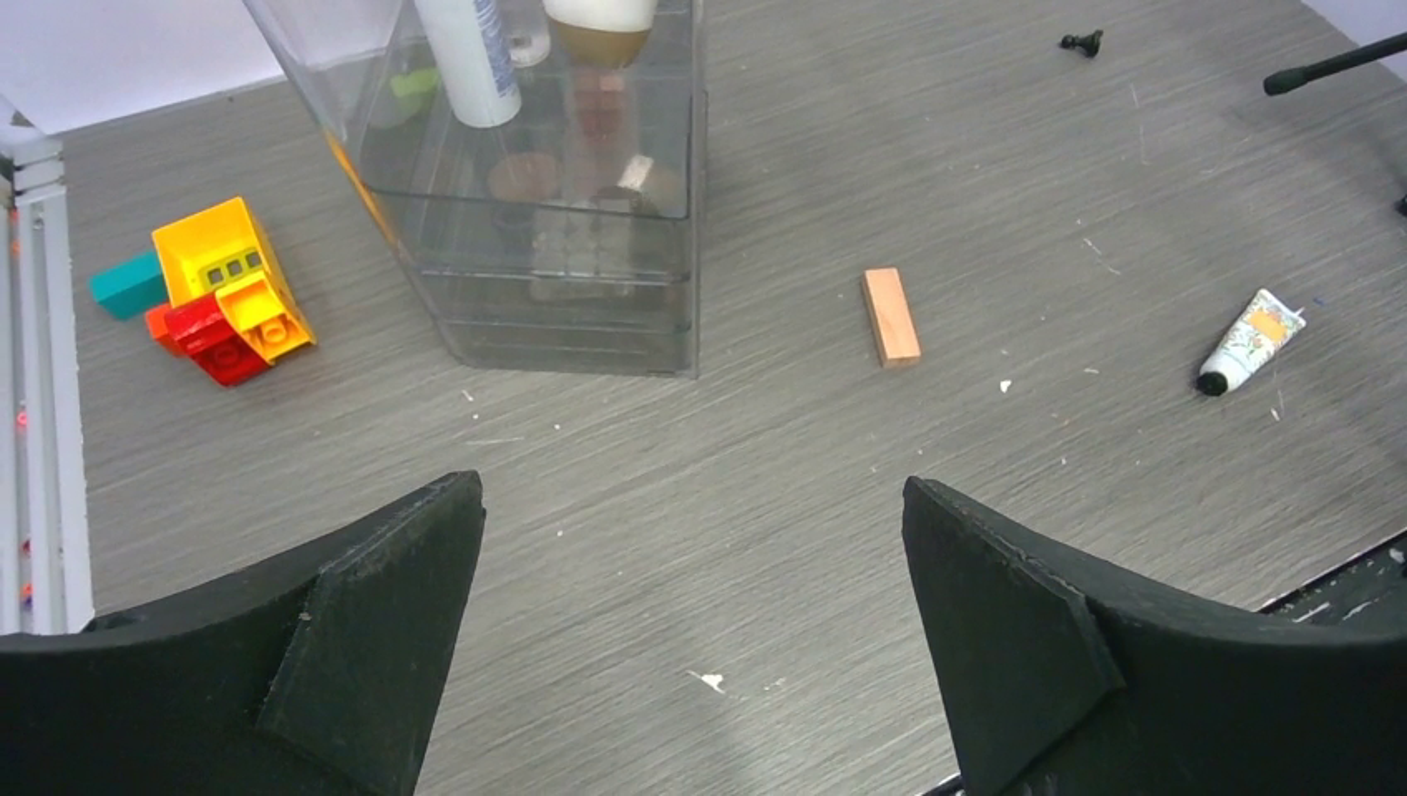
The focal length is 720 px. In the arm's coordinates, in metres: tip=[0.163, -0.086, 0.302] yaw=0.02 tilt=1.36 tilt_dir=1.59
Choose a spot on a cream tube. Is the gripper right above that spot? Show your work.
Cream tube: pixel (452, 33)
Where the gripper would land: (691, 675)
Offset right in the image ≈ -0.133 m
Offset up in the image ≈ 0.306 m
Image right, in the arm's axes = (cos(yaw), sin(yaw)) = (cos(0.02), sin(0.02)) = (1.000, 0.020)
Image up, in the arm's axes = (-sin(yaw), cos(yaw)) = (-0.020, 1.000)
Move = offset right · image right + offset up · image up = -0.133 · (1.000, 0.020) + 0.306 · (-0.020, 1.000) = (-0.139, 0.303) m
Goal = tip + move = (0.163, -0.086) + (-0.139, 0.303) = (0.024, 0.217) m
Distance to move = √((-0.139)² + 0.303²) = 0.333 m
Lined up (within 0.02 m)? 0.333 ≥ 0.02, so no
